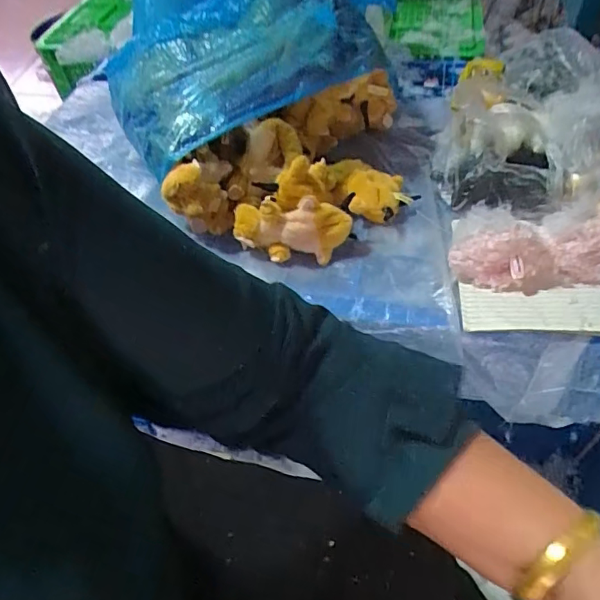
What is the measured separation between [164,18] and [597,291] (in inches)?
26.83

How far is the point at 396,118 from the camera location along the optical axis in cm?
85.5

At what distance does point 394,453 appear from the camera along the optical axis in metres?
0.286

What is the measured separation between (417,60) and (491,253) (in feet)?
1.700

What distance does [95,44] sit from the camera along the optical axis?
989 mm

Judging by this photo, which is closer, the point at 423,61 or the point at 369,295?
the point at 369,295

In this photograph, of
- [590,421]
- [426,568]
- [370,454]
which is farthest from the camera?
[590,421]

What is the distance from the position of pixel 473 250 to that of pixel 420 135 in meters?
0.326

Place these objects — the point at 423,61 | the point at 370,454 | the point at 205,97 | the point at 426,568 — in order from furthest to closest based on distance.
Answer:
the point at 423,61, the point at 205,97, the point at 426,568, the point at 370,454

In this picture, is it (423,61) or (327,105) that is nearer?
(327,105)

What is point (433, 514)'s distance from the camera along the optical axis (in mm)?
281

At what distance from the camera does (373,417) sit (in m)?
0.292

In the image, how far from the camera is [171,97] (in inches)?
26.41

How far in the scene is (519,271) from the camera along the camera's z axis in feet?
1.951

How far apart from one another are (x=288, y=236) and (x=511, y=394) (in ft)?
1.100

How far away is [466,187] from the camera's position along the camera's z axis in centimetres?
71.6

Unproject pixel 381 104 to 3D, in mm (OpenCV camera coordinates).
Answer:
(125, -300, 783)

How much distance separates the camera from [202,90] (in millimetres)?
670

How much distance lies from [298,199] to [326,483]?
44.4cm

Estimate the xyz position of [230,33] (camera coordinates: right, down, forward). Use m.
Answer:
(-0.093, -0.357, 0.682)

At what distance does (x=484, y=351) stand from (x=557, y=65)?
0.490 meters

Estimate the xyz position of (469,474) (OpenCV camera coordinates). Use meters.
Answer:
(0.092, 0.094, 0.276)
